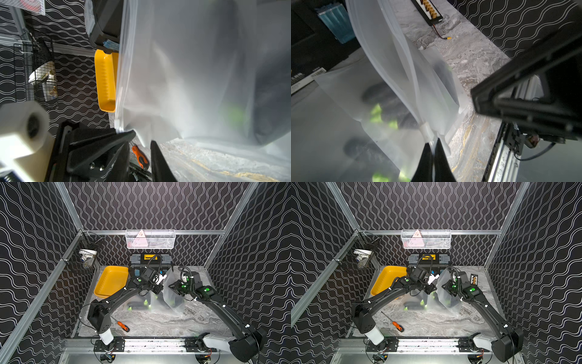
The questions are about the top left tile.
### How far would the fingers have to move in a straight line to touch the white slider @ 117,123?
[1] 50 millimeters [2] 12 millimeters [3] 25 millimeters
1

